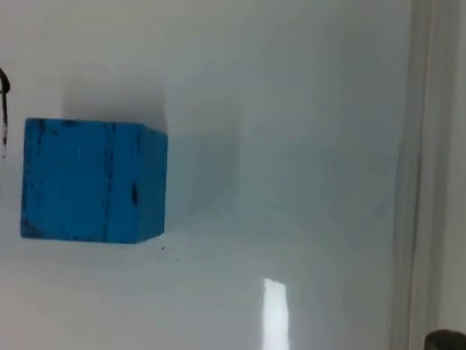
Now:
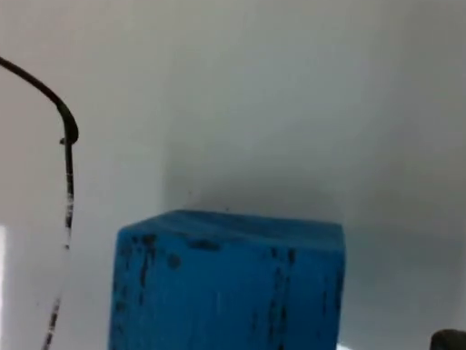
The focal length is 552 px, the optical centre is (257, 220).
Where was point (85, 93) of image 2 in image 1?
[14, 62]
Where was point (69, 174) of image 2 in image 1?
[4, 111]
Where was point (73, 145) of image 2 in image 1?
[6, 93]
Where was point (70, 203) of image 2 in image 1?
[5, 129]
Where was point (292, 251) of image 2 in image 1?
[114, 124]
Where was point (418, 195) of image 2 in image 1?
[210, 116]
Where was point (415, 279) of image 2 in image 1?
[211, 165]
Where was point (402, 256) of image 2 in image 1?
[203, 152]
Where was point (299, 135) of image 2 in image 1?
[141, 83]
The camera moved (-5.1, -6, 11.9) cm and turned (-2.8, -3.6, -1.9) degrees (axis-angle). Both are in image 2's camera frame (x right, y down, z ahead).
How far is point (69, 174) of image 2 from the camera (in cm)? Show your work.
Same point in image 1: (4, 111)
Lens distortion: small
With the camera's turn undone = (4, 111) rotated by (2.8, 3.6, 1.9) degrees = (46, 78)
Parallax in y = 78 - 174 = -96 px
Pixels from centre = 78 - 220 = -142 px
Depth = (focal length * move down - pixels from centre * move ahead) / parallax = (552 * (-6) - (-142) * 11.9) / (-96) = (-3312 - (-1689.8)) / (-96) = -1622.2 / (-96) = 16.9 cm
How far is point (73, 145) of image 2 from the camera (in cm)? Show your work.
Same point in image 1: (6, 93)
Lens distortion: small
With the camera's turn undone = (6, 93) rotated by (2.8, 3.6, 1.9) degrees = (49, 60)
Parallax in y = 60 - 145 = -85 px
Pixels from centre = 60 - 220 = -160 px
Depth = (focal length * move down - pixels from centre * move ahead) / parallax = (552 * (-6) - (-160) * 11.9) / (-85) = (-3312 - (-1904)) / (-85) = -1408 / (-85) = 16.6 cm
